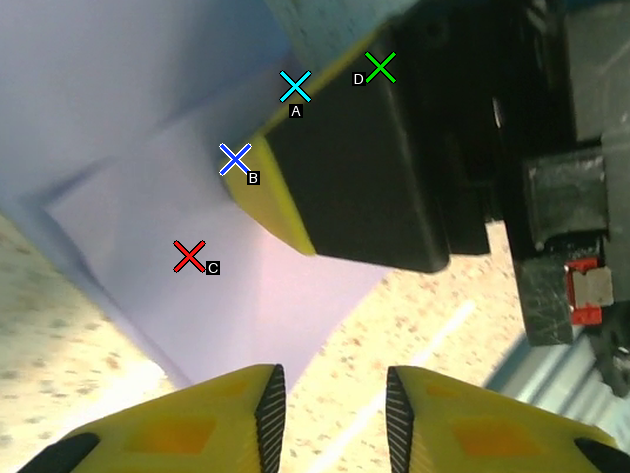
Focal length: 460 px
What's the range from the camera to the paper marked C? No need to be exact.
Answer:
144 mm
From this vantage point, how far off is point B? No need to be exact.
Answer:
126 mm
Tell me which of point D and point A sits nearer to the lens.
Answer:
point D
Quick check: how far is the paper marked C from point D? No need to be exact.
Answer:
84 mm
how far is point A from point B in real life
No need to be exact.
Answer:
46 mm
